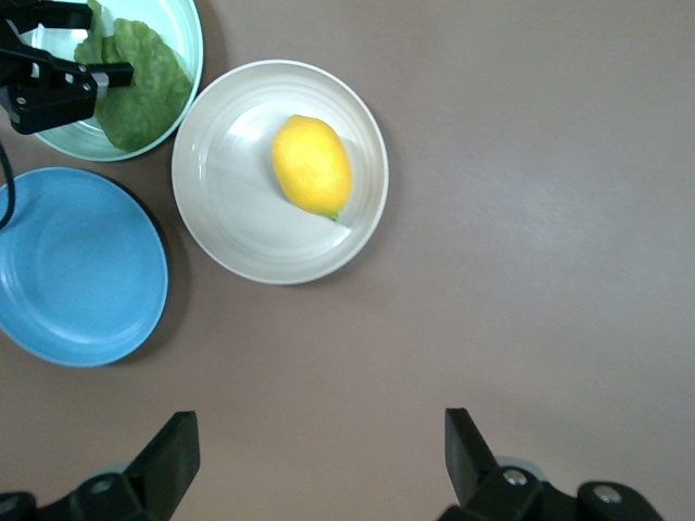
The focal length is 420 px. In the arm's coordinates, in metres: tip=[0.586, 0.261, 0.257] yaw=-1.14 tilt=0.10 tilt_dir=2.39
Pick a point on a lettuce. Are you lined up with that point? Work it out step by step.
Lettuce: pixel (141, 81)
Spot straight below the gripper: (360, 282)
Gap right in the image ≈ -0.199 m
Gap up in the image ≈ 0.190 m
Image right, in the arm's axes = (cos(yaw), sin(yaw)) = (cos(-1.14), sin(-1.14)) = (0.418, -0.909)
Image up, in the arm's axes = (-sin(yaw), cos(yaw)) = (0.909, 0.418)
Move = gap right * image right + gap up * image up = -0.199 * (0.418, -0.909) + 0.190 * (0.909, 0.418) = (0.090, 0.260) m
Target = tip + move = (0.586, 0.261) + (0.090, 0.260) = (0.676, 0.521) m
Length of the move = sqrt(0.090^2 + 0.260^2) = 0.275 m
Lined up (within 0.02 m)? 0.275 >= 0.02, so no
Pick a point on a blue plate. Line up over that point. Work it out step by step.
Blue plate: pixel (76, 271)
Spot straight below the gripper: (360, 282)
Gap right in the image ≈ -0.292 m
Gap up in the image ≈ 0.011 m
Image right, in the arm's axes = (cos(yaw), sin(yaw)) = (cos(-1.14), sin(-1.14)) = (0.418, -0.909)
Image up, in the arm's axes = (-sin(yaw), cos(yaw)) = (0.909, 0.418)
Move = gap right * image right + gap up * image up = -0.292 * (0.418, -0.909) + 0.011 * (0.909, 0.418) = (-0.112, 0.270) m
Target = tip + move = (0.586, 0.261) + (-0.112, 0.270) = (0.474, 0.531) m
Length of the move = sqrt((-0.112)^2 + 0.270^2) = 0.292 m
Lined up before moving (within 0.02 m)? 0.292 >= 0.02, so no
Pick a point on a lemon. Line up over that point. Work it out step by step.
Lemon: pixel (312, 164)
Spot straight below the gripper: (360, 282)
Gap right in the image ≈ -0.034 m
Gap up in the image ≈ 0.109 m
Image right, in the arm's axes = (cos(yaw), sin(yaw)) = (cos(-1.14), sin(-1.14)) = (0.418, -0.909)
Image up, in the arm's axes = (-sin(yaw), cos(yaw)) = (0.909, 0.418)
Move = gap right * image right + gap up * image up = -0.034 * (0.418, -0.909) + 0.109 * (0.909, 0.418) = (0.085, 0.076) m
Target = tip + move = (0.586, 0.261) + (0.085, 0.076) = (0.671, 0.337) m
Length of the move = sqrt(0.085^2 + 0.076^2) = 0.114 m
Lined up before moving (within 0.02 m)? 0.114 >= 0.02, so no
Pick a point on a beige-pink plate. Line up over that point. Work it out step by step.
Beige-pink plate: pixel (239, 228)
Spot straight below the gripper: (360, 282)
Gap right in the image ≈ -0.117 m
Gap up in the image ≈ 0.055 m
Image right, in the arm's axes = (cos(yaw), sin(yaw)) = (cos(-1.14), sin(-1.14)) = (0.418, -0.909)
Image up, in the arm's axes = (-sin(yaw), cos(yaw)) = (0.909, 0.418)
Move = gap right * image right + gap up * image up = -0.117 * (0.418, -0.909) + 0.055 * (0.909, 0.418) = (0.001, 0.129) m
Target = tip + move = (0.586, 0.261) + (0.001, 0.129) = (0.587, 0.390) m
Length of the move = sqrt(0.001^2 + 0.129^2) = 0.129 m
Lined up before moving (within 0.02 m)? 0.129 >= 0.02, so no
